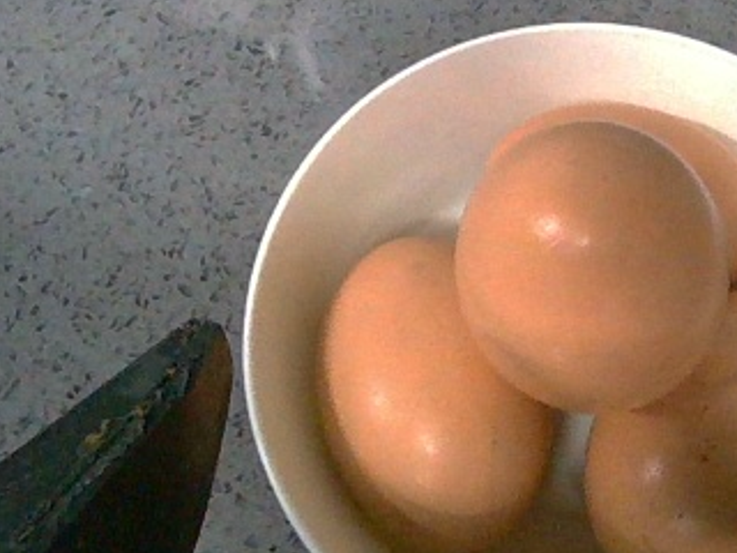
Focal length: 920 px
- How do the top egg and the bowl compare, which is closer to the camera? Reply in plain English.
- The top egg is nearer.
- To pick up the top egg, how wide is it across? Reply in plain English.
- My estimate is 0.039 m.
